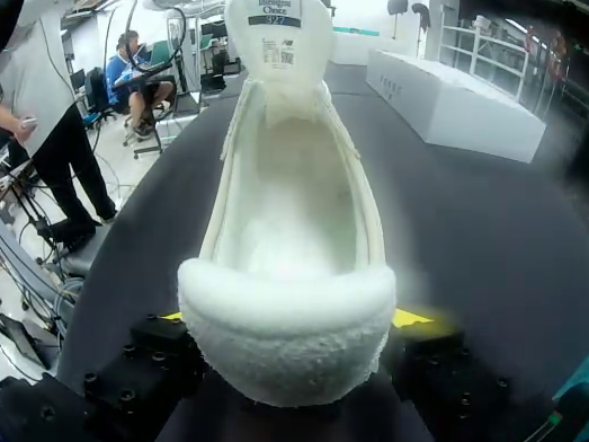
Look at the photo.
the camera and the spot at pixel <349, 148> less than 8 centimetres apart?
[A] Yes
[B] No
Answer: B
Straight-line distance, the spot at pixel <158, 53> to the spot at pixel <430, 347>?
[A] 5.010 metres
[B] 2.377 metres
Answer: B
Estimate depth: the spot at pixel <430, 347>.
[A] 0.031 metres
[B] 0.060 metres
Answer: B
